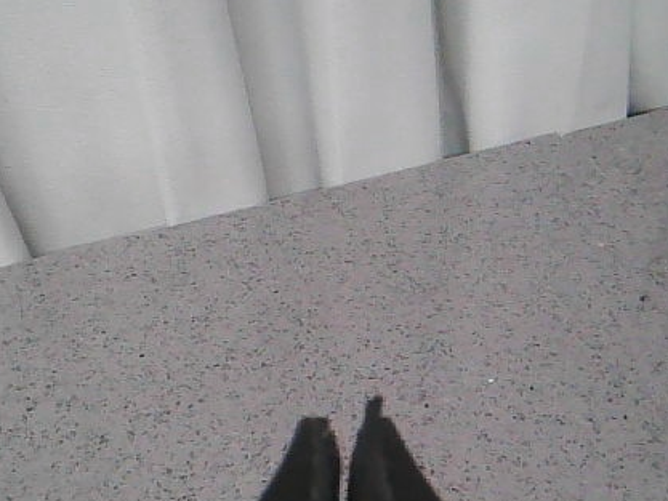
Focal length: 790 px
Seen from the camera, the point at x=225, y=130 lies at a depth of 0.490m.
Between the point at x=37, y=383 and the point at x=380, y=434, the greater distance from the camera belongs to the point at x=37, y=383.
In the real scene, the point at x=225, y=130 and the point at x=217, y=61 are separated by 0.046m, point to point.
